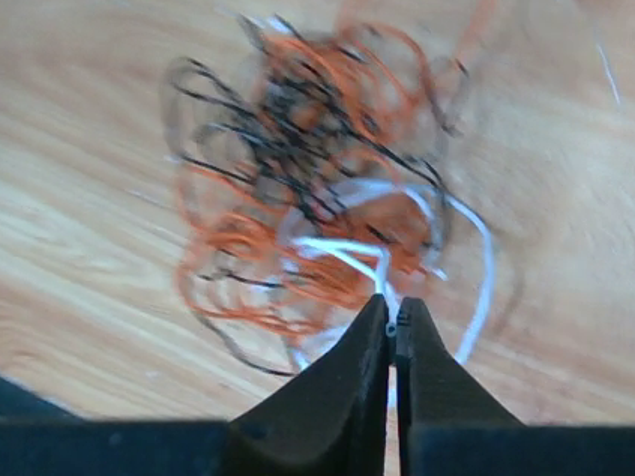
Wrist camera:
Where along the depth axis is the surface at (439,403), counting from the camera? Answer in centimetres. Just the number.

8.4

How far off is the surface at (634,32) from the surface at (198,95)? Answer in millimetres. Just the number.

186

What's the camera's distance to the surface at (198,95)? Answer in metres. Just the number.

0.299

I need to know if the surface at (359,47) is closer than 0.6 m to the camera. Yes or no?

yes

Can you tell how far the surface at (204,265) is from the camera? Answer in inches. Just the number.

12.1

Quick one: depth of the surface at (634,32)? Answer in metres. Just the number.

0.224

